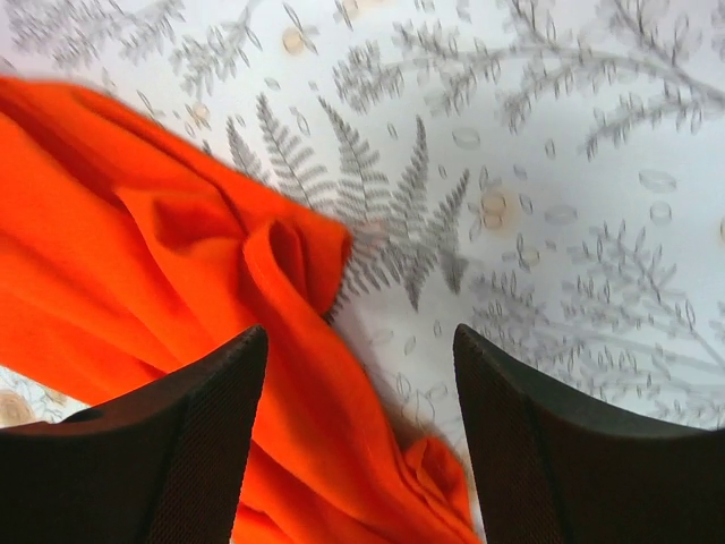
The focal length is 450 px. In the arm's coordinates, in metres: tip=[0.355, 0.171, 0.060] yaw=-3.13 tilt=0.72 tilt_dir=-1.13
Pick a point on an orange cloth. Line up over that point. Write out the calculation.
Orange cloth: pixel (88, 198)
Where the gripper would land: (398, 297)
Offset right in the image ≈ -0.147 m
Offset up in the image ≈ 0.041 m
Image right, in the arm's axes = (cos(yaw), sin(yaw)) = (cos(-3.13), sin(-3.13)) = (-1.000, -0.012)
Image up, in the arm's axes = (-sin(yaw), cos(yaw)) = (0.012, -1.000)
Move = offset right · image right + offset up · image up = -0.147 · (-1.000, -0.012) + 0.041 · (0.012, -1.000) = (0.147, -0.039) m
Target = tip + move = (0.355, 0.171) + (0.147, -0.039) = (0.502, 0.132) m
Length of the move = √(0.147² + (-0.039)²) = 0.152 m
Lined up before moving (within 0.02 m)? 0.152 ≥ 0.02, so no
